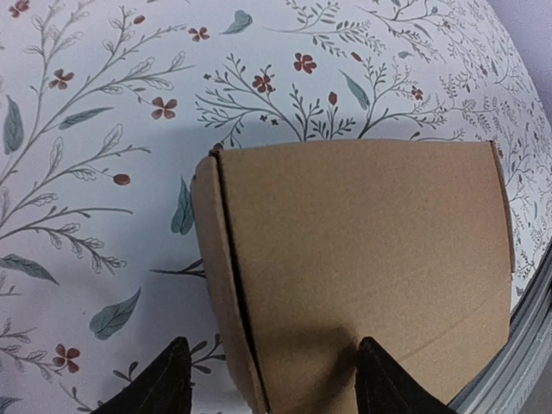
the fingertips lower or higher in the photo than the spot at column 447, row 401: higher
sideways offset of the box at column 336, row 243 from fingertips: right: 2.1 cm
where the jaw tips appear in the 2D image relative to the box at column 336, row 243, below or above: below
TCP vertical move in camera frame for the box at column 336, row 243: up
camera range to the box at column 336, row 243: 9.8 cm
